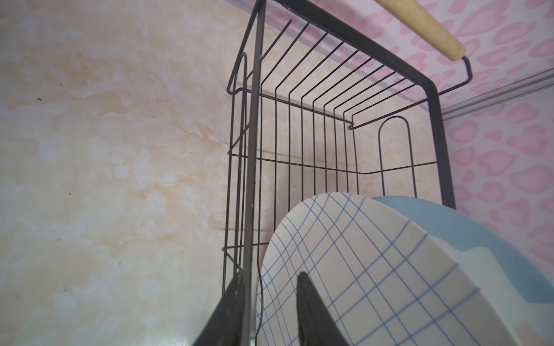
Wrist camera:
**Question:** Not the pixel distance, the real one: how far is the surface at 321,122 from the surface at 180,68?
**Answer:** 10.4in

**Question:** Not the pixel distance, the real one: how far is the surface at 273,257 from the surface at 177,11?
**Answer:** 14.5in

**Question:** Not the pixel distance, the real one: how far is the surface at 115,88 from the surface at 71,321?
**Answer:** 9.6in

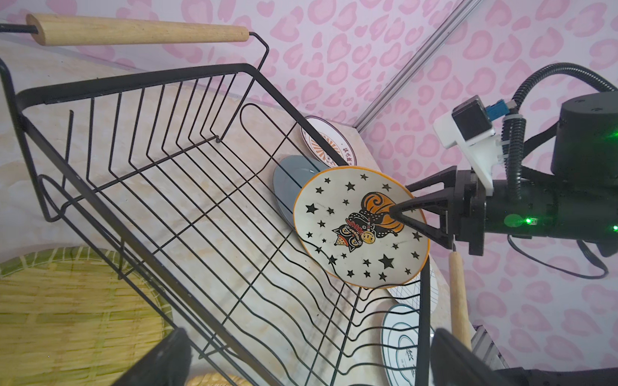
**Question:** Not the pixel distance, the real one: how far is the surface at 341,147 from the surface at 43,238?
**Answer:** 26.0in

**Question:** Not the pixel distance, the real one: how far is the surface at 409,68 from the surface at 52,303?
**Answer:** 37.9in

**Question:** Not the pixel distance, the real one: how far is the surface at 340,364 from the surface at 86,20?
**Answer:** 18.8in

